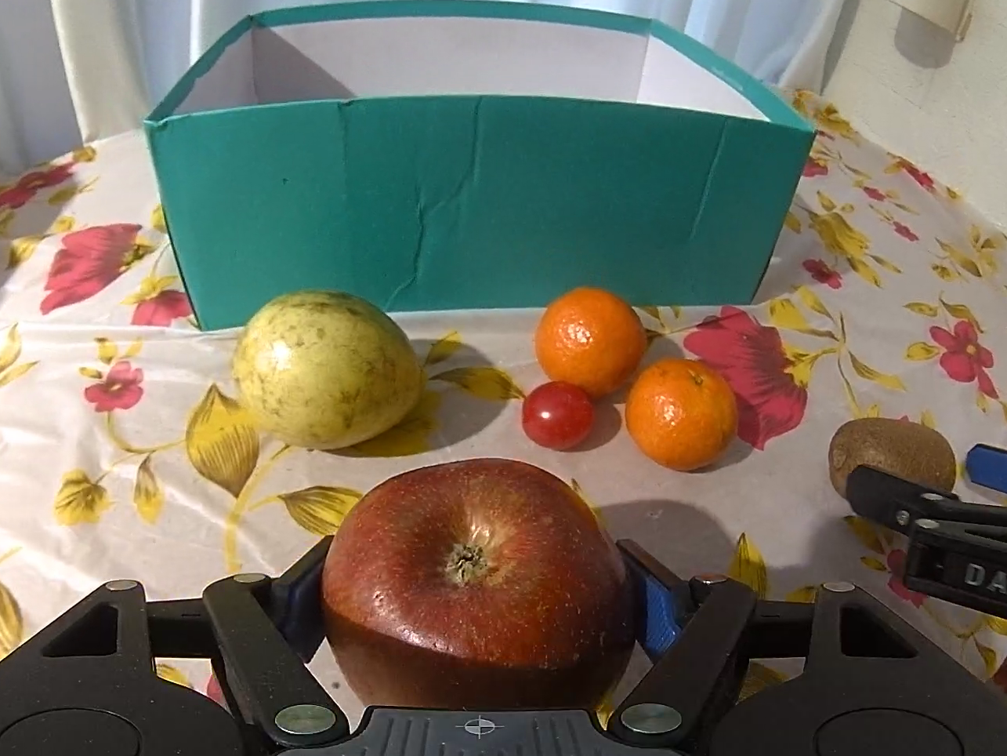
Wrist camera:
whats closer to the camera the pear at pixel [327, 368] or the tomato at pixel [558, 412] the pear
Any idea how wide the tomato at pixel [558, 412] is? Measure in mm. 28 millimetres
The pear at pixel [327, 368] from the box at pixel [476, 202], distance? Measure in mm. 96 millimetres
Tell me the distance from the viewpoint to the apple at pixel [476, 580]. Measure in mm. 98 millimetres
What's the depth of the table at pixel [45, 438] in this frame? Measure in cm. 21.0 centimetres
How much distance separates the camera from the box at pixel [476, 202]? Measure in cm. 22.6 centimetres
